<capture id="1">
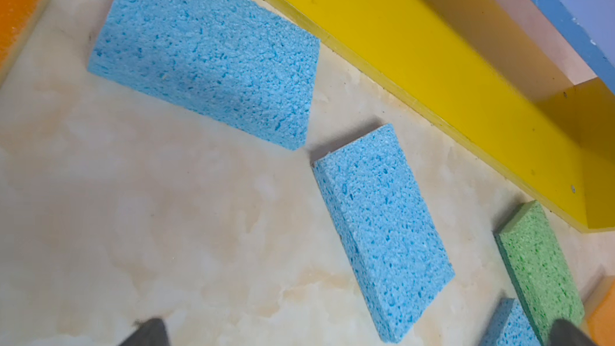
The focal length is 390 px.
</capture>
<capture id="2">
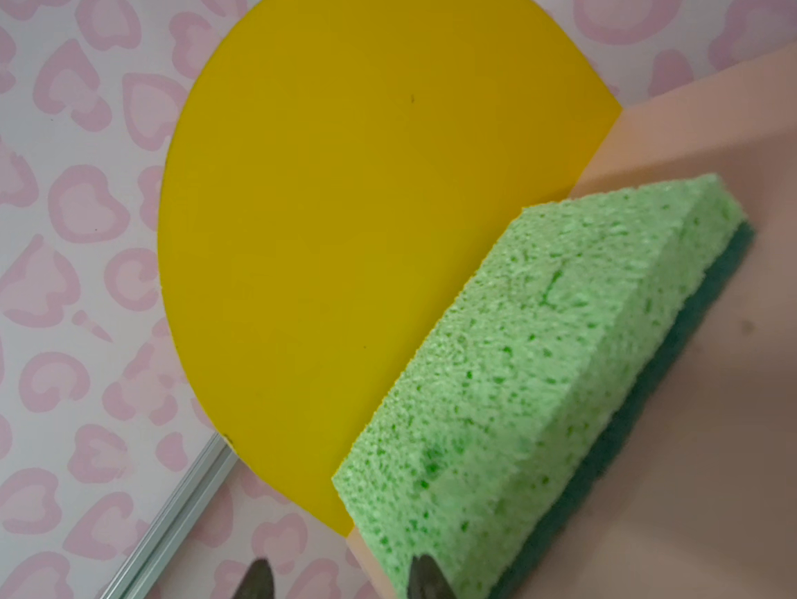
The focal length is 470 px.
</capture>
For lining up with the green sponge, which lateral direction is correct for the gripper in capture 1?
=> Right.
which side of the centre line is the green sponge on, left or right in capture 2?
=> Right.
